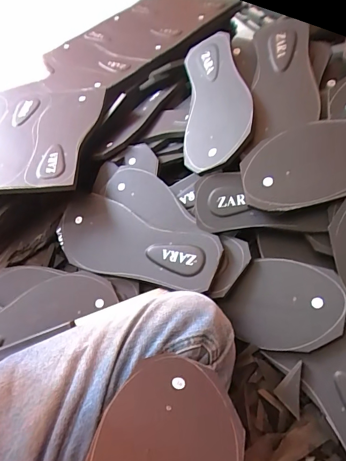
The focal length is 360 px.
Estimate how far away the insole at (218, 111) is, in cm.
50.1
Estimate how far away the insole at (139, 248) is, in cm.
48.9
